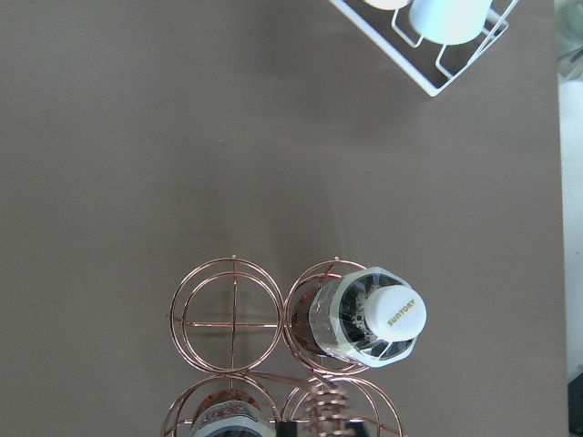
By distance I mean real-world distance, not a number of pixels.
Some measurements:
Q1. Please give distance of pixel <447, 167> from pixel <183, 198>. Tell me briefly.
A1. Somewhere around 0.303 metres.

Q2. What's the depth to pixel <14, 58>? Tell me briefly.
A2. 0.514 metres, roughly.

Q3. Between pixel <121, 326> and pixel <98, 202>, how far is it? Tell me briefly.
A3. Just about 0.141 metres.

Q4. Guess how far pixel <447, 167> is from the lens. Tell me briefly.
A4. About 0.483 metres from the camera.

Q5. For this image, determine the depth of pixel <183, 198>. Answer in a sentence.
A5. The camera is 0.480 metres from pixel <183, 198>.

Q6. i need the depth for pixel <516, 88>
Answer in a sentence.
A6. Its depth is about 0.499 metres.

